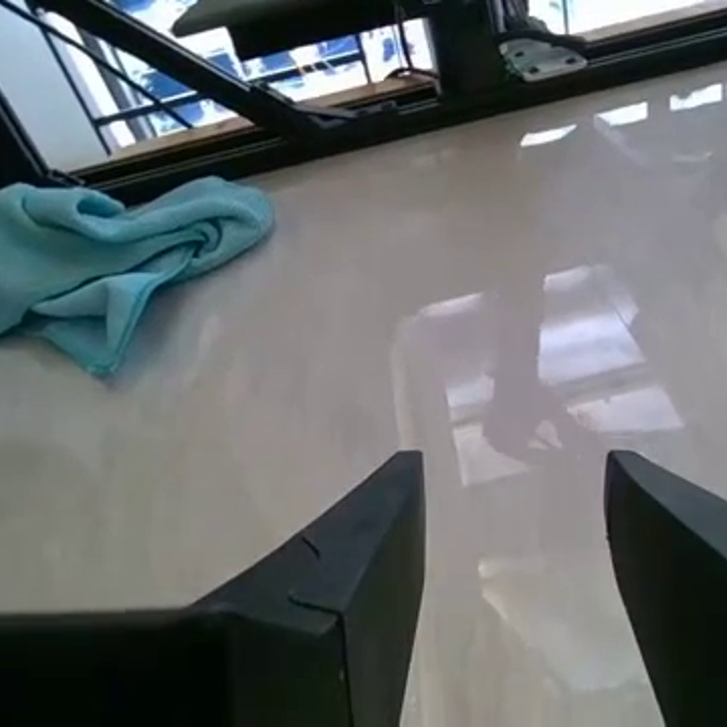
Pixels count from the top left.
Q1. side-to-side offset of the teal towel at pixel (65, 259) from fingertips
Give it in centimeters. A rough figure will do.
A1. left: 24 centimeters

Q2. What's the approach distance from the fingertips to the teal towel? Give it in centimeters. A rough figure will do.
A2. 28 centimeters

